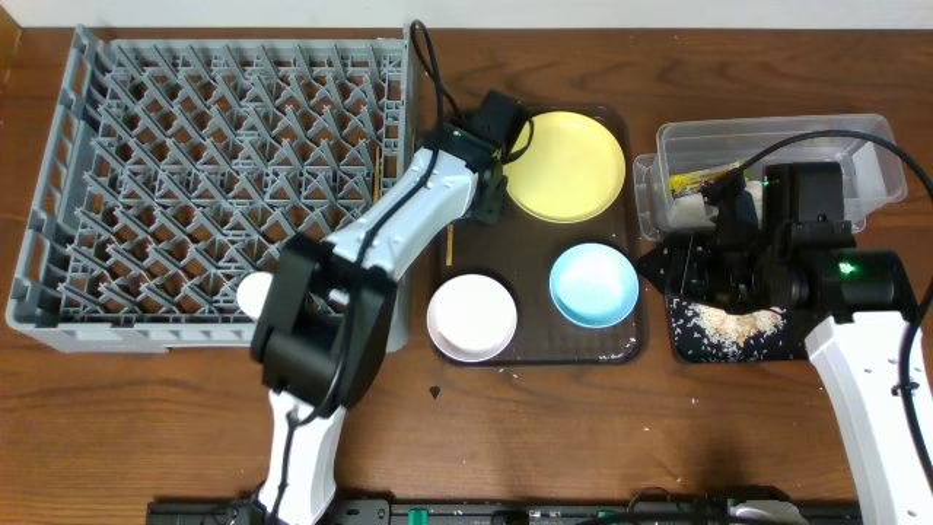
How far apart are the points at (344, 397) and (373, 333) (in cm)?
5.7
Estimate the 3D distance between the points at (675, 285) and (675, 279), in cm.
0.6
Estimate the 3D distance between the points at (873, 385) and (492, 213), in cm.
47.5
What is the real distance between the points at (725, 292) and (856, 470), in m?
0.21
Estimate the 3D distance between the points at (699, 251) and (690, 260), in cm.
1.4
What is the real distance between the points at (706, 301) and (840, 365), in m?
0.19
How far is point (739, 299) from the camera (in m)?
0.62
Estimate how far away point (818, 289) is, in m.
0.48
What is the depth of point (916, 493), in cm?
41.5
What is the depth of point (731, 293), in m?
0.63
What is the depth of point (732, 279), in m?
0.62
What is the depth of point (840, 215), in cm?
54.4
